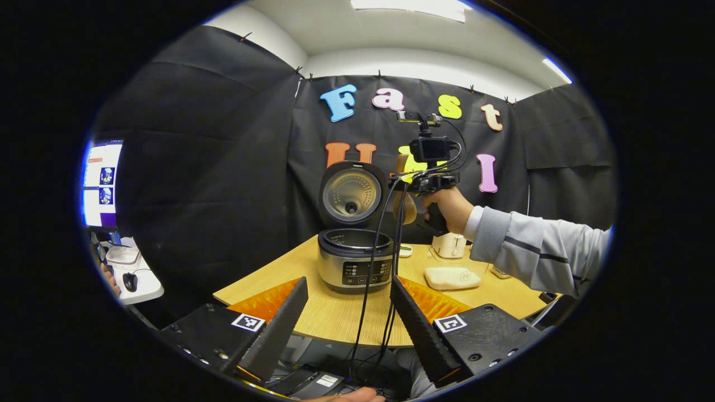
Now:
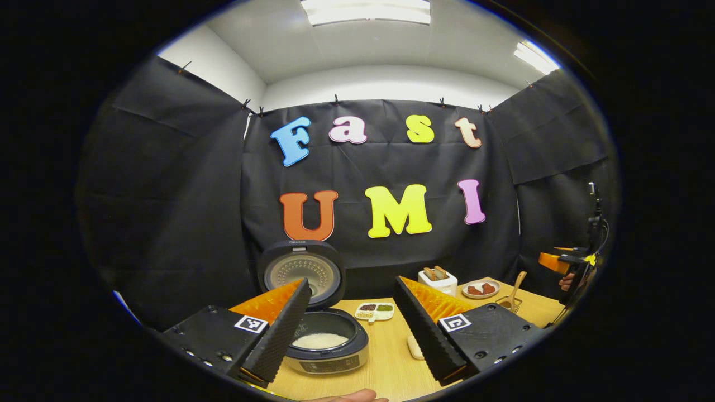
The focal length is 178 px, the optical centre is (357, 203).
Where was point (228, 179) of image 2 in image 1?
[280, 128]
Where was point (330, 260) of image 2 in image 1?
[377, 179]
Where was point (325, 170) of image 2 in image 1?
[367, 127]
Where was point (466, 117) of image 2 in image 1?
[491, 104]
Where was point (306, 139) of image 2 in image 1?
[352, 102]
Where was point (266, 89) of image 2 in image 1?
[309, 59]
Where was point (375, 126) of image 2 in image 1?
[412, 99]
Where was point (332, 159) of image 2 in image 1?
[373, 120]
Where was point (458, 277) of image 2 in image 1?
[468, 238]
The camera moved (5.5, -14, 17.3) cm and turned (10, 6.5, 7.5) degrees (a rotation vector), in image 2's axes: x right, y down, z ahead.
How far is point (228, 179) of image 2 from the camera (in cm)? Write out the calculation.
In image 1: (280, 128)
Lens distortion: too large to triangulate
Depth by eye ≈ 74.8 cm
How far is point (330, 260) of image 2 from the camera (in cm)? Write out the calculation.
In image 1: (377, 179)
Lens distortion: too large to triangulate
Depth by eye ≈ 43.6 cm
